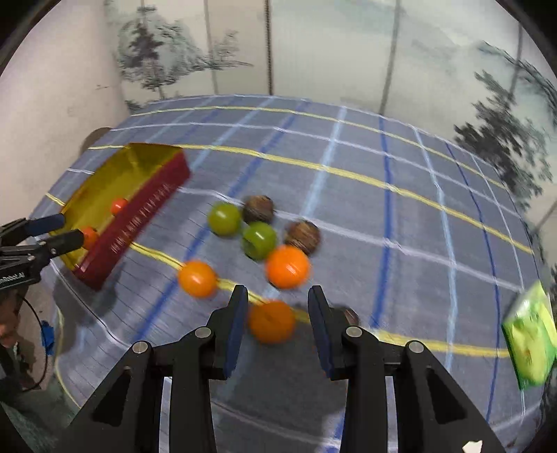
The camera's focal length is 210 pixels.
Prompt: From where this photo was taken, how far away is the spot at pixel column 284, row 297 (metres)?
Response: The camera is 0.196 m from the spot at pixel column 284, row 297.

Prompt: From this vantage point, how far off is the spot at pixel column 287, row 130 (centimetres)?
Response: Maybe 39.3 cm.

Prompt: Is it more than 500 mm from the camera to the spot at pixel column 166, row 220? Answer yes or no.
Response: No

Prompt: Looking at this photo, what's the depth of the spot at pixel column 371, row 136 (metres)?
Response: Somewhere near 0.391 m.

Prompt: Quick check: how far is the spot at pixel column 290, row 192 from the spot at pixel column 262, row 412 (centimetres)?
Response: Best guess: 25.4 cm.

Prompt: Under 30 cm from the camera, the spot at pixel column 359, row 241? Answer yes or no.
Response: Yes

